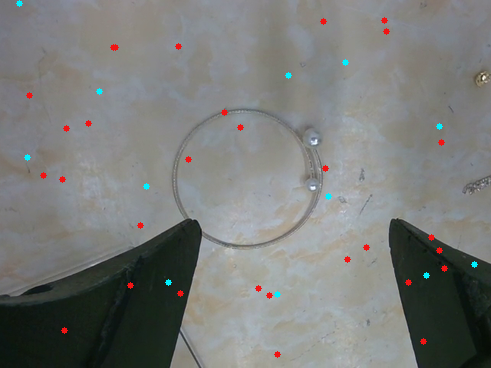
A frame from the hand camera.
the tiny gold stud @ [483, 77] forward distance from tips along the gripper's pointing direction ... 155 mm
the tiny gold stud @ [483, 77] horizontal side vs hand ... Right
